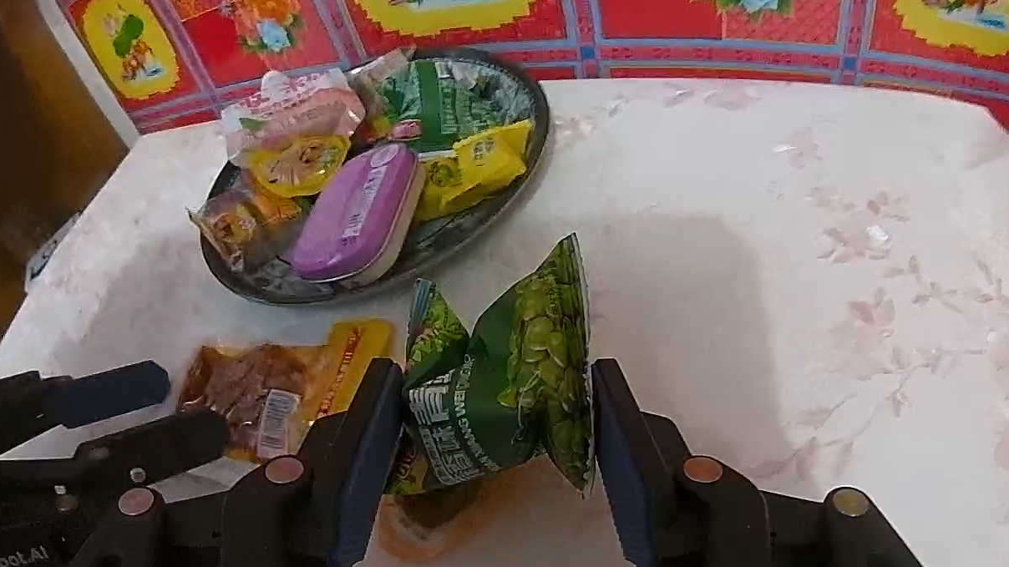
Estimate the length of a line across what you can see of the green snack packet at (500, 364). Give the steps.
Physical size ≈ 4.1 cm
Edges: (406, 364), (587, 364)
Size in the image = 587 − 406 = 181 px
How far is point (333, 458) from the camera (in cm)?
8.0
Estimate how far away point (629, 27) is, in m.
0.246
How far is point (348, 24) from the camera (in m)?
0.285
